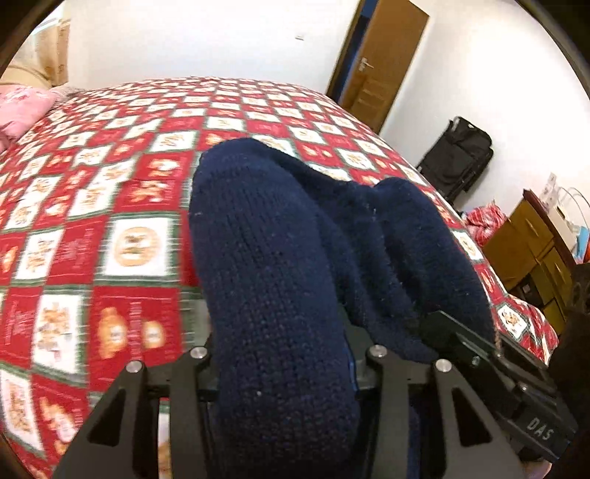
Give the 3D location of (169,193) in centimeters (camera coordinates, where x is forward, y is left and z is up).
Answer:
(25.0, 14.9, 7.2)

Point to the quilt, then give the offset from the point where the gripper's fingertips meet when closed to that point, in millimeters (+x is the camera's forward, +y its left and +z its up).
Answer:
(111,206), offset (85, 223, 92)

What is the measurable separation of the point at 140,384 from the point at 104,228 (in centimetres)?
22.6

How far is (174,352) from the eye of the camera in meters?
0.144

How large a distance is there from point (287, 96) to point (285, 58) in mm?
1368

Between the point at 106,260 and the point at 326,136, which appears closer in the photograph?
the point at 106,260

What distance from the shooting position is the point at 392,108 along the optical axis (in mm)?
2076

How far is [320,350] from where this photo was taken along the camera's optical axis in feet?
0.238

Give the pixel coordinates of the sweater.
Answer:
(279, 265)

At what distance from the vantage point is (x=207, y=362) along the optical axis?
0.073 metres

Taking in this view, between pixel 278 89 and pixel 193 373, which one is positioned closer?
pixel 193 373

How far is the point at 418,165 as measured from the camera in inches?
69.33

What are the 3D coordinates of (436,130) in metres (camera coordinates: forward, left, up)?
(1.609, -1.433, 1.176)

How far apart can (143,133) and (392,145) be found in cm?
258.9

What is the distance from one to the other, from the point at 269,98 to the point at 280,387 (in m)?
0.837

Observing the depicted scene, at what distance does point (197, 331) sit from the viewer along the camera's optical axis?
16.1cm

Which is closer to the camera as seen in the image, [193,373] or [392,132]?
[193,373]

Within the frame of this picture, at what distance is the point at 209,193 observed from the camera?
9.8 centimetres

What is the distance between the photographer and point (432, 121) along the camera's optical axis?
161.9cm
